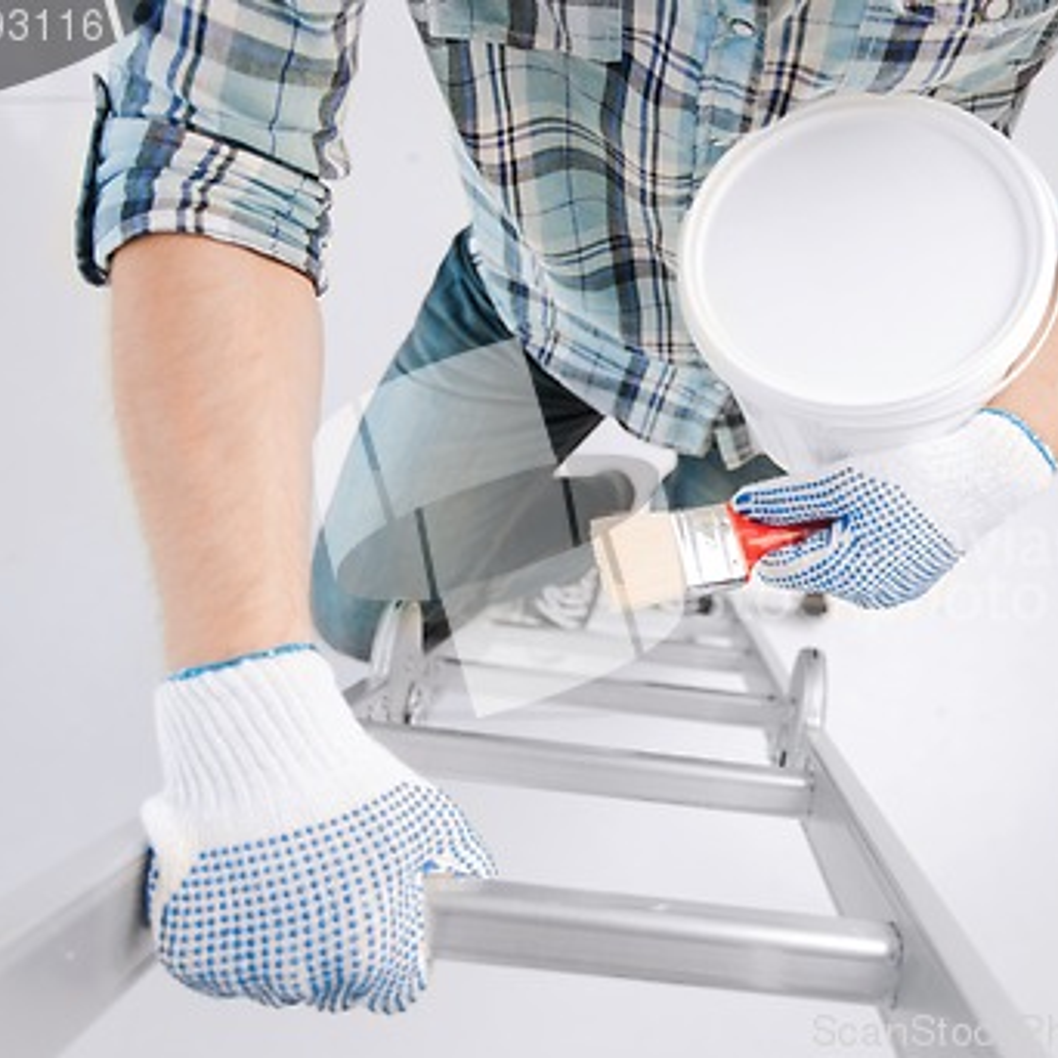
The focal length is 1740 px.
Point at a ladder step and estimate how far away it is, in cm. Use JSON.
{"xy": [663, 941], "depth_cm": 82.0}
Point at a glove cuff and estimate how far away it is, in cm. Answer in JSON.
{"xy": [261, 750], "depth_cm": 77.7}
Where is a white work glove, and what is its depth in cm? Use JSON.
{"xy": [292, 842], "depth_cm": 78.0}
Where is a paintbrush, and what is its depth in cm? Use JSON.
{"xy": [682, 552], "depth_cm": 92.0}
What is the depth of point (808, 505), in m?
0.969
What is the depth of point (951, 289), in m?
0.868
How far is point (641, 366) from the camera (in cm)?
125.1
